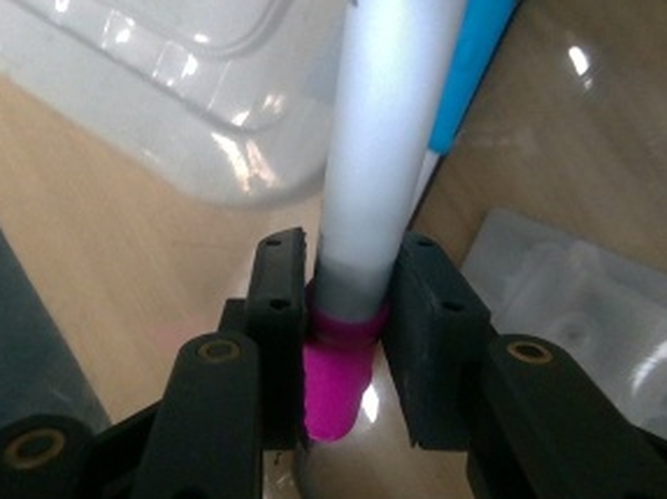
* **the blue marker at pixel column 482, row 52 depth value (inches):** 4.8
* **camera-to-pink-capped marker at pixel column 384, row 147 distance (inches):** 3.0
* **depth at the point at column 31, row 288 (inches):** 7.0
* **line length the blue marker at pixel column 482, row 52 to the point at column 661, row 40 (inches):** 1.7
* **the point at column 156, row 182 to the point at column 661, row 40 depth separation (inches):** 1.4
